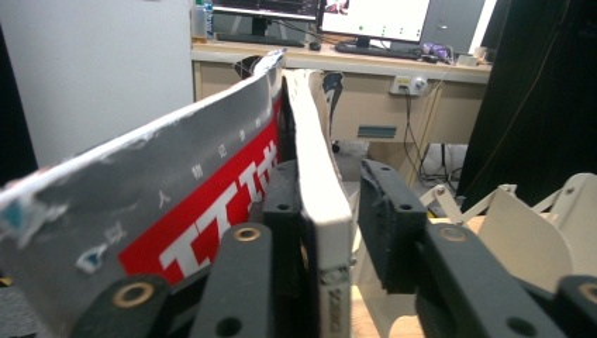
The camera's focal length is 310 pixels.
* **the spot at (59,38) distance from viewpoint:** 45 inches
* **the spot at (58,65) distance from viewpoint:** 47 inches
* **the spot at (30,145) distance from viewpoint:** 47 inches
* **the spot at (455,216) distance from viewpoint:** 13 inches
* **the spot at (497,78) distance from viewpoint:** 53 inches
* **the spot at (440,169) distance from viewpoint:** 83 inches
